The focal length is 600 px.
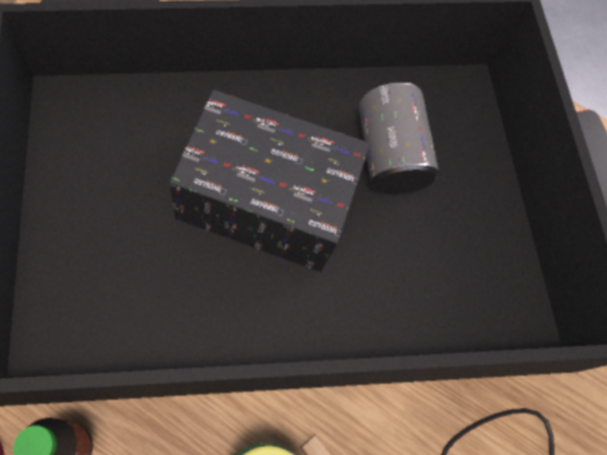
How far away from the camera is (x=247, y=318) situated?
0.635 meters

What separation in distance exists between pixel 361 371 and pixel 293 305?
149mm

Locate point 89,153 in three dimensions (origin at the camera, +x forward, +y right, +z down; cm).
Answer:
(67.5, -25.2, -8.6)

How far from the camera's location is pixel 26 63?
67.2 centimetres

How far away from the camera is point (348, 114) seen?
0.743 meters

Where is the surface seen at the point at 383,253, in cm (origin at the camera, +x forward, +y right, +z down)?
(68.4, 8.7, 2.8)

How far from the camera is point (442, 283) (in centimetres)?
68.1

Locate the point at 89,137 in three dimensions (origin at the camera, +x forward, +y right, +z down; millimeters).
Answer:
(683, -255, -107)

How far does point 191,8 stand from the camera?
628 mm

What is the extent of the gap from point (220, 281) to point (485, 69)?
17.46 inches

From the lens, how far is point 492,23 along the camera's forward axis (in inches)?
28.31

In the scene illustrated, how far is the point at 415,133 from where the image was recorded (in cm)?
65.9

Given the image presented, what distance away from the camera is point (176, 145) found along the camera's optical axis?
2.280 ft

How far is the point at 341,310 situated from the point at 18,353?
340 mm

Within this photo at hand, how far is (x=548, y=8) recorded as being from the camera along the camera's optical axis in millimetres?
1721
